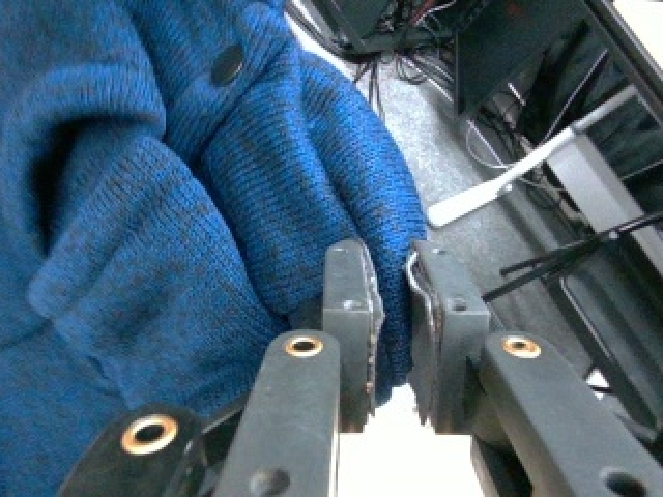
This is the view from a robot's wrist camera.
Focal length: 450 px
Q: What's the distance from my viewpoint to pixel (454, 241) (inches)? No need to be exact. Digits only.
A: 59
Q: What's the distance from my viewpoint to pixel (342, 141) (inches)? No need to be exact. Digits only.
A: 4
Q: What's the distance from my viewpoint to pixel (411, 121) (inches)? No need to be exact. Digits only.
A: 66
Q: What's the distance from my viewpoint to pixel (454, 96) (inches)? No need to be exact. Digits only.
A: 68
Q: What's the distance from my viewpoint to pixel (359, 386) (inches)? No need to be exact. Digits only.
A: 3
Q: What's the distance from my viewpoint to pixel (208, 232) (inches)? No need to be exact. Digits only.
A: 4
